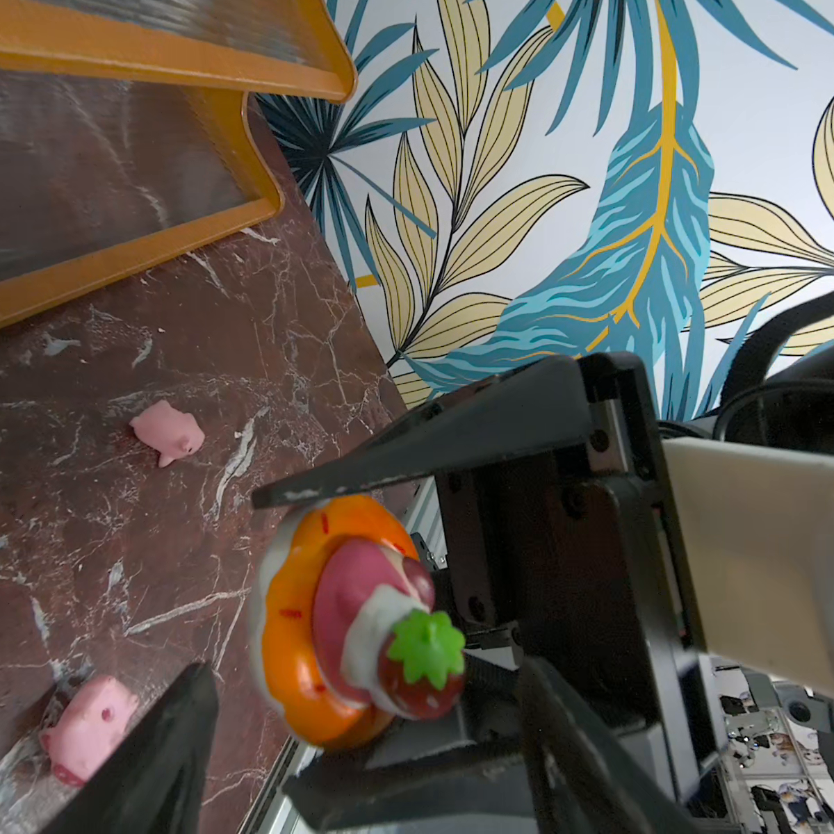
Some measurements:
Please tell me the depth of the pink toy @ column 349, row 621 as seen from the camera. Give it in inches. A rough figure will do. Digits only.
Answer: 4
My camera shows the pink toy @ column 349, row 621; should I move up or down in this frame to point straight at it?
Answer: up
